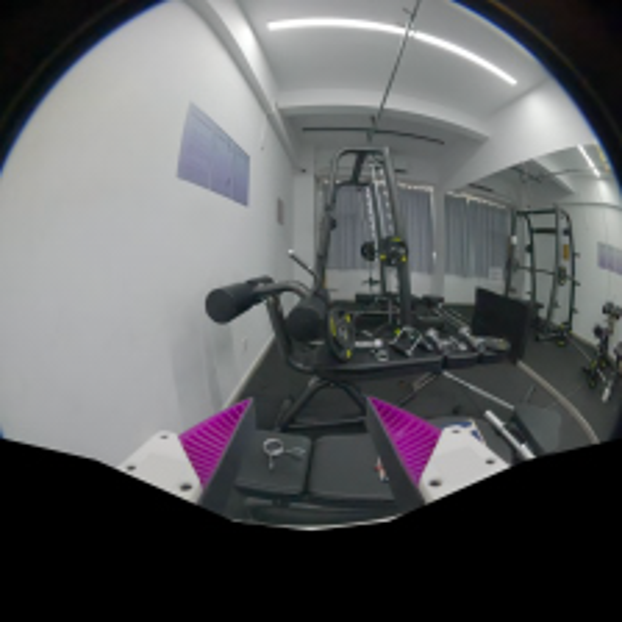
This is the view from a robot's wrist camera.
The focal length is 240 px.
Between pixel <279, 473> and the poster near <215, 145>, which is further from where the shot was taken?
The poster near <215, 145>, it's more distant.
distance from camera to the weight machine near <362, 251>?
Around 3.79 m.
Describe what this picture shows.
A gripper with purple ribbed fingers is held over a black padded bench in a gym with weight equipment, white walls, curtained windows and a mirror.
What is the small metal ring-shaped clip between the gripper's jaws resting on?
A black padded bench
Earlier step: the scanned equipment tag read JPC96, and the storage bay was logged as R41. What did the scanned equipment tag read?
JPC96
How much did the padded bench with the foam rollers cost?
Can't tell from the photo
